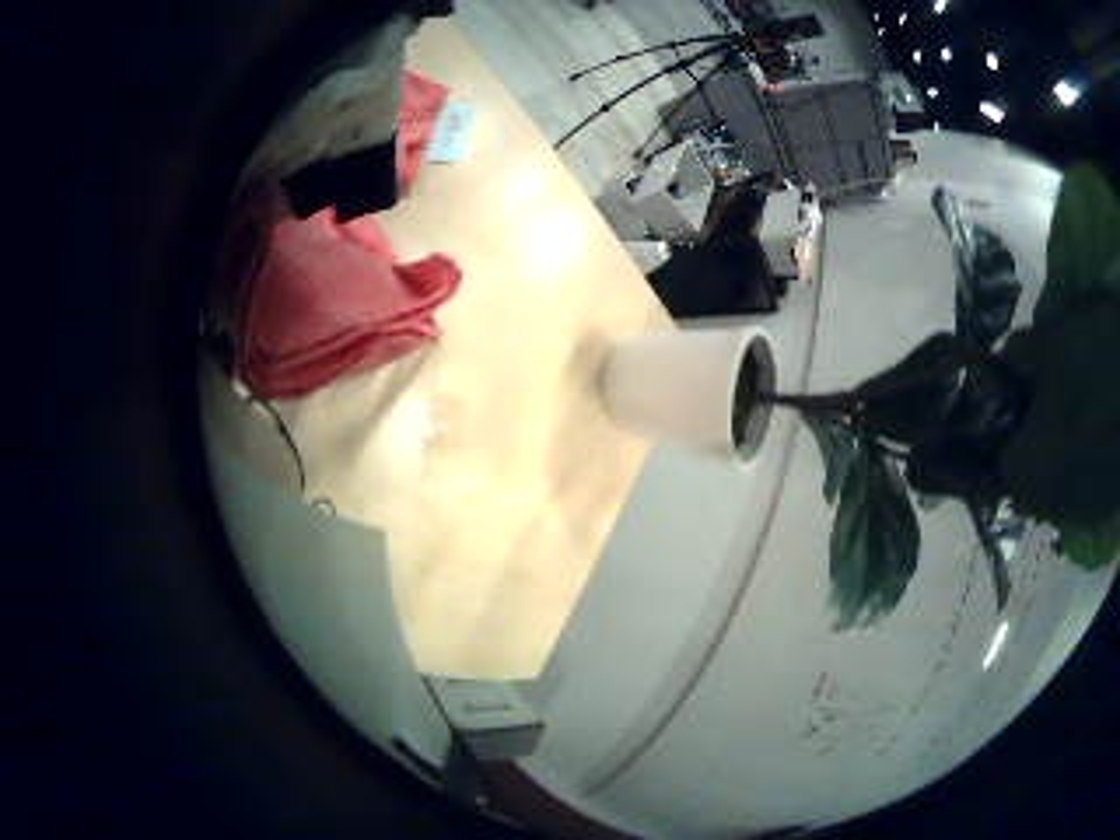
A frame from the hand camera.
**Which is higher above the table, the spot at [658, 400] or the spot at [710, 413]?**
The one that's higher is the spot at [710, 413].

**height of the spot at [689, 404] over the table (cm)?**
The spot at [689, 404] is 16.2 cm above the table.

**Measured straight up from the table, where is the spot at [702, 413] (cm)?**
Measured up from the table, the spot at [702, 413] is at 18.0 cm.

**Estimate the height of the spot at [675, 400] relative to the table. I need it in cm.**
The spot at [675, 400] is 14.4 cm above the table.

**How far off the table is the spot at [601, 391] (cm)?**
Relative to the table, the height of the spot at [601, 391] is 0.0 cm.

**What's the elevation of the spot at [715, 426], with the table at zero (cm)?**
Measured up from the table, the spot at [715, 426] is at 19.6 cm.

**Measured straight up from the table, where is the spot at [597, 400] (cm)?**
The spot at [597, 400] is 0.0 cm above the table.

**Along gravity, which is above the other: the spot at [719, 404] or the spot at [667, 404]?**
Of the spot at [719, 404] and the spot at [667, 404], the spot at [719, 404] is higher.

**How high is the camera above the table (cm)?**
The camera is 32.3 cm above the table.

